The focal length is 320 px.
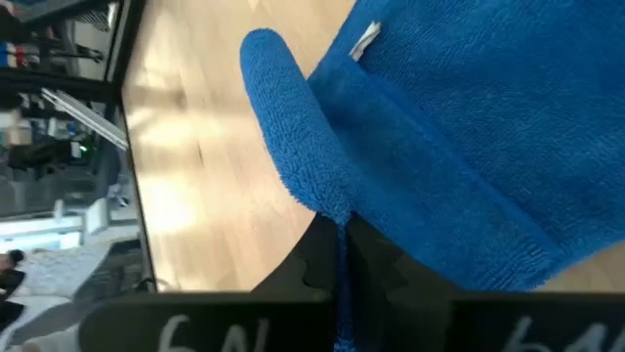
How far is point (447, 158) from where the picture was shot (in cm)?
13.2

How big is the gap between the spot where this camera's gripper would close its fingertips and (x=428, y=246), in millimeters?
35

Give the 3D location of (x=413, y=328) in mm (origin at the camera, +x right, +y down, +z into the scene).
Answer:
(16, 23, 48)

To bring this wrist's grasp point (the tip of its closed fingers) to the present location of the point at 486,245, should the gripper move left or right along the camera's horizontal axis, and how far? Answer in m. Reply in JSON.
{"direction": "right", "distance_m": 0.055}

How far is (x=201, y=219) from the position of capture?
33.4 centimetres

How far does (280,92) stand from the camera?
5.15 inches

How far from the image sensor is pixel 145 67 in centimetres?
47.9

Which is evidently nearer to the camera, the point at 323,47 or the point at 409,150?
the point at 409,150

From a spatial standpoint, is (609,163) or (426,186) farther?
(426,186)

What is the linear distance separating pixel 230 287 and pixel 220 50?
22.0 centimetres

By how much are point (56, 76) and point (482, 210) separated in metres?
0.653

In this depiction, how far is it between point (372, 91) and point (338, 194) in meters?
0.080

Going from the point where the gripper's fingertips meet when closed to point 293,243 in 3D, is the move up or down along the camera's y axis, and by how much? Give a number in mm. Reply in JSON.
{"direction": "down", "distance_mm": 28}

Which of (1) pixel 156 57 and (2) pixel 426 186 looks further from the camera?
(1) pixel 156 57

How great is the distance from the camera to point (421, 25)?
0.465 ft

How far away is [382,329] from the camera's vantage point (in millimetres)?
62

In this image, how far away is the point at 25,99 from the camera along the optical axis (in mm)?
521

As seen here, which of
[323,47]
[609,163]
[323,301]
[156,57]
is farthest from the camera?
[156,57]

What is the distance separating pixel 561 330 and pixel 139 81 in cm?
58.9

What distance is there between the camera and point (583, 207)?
0.333ft

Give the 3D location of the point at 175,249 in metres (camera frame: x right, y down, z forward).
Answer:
(-0.170, 0.092, 0.396)

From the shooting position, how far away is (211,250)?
0.319 metres

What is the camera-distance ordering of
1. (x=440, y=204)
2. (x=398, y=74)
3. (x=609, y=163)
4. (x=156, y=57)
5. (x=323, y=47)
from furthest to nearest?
(x=156, y=57) → (x=323, y=47) → (x=398, y=74) → (x=440, y=204) → (x=609, y=163)

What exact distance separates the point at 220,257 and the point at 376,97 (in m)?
0.222

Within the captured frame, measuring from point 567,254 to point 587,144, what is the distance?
3.7 cm

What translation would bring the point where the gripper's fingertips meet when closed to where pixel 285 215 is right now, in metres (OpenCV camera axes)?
(-0.028, 0.009, 0.116)

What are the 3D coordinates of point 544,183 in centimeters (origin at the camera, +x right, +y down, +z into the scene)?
(8.2, 0.2, 10.9)
